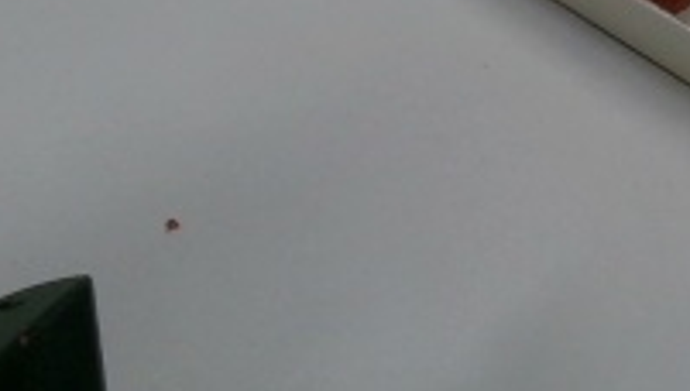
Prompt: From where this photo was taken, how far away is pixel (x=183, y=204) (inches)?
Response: 6.4 in

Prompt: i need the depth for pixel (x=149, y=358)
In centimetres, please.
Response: 13.8 cm

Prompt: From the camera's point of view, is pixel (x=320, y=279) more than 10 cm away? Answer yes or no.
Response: yes

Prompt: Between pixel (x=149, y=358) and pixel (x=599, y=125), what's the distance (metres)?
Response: 0.119 m

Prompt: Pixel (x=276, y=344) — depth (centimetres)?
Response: 14.1 cm

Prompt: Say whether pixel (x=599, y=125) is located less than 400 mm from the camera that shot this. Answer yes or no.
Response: yes

